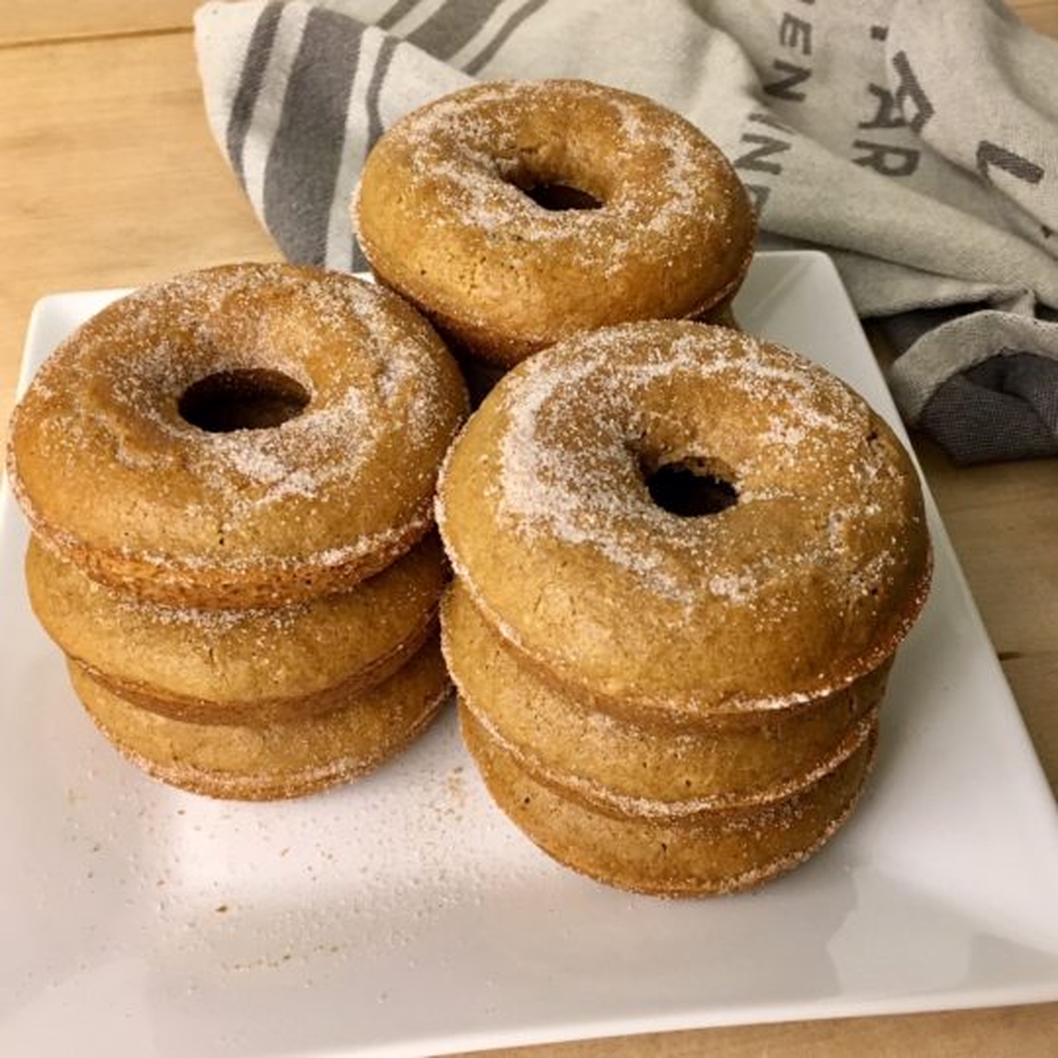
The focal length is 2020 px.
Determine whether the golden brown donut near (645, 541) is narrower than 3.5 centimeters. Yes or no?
no
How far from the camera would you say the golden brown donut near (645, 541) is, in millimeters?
Depth: 338 millimeters.
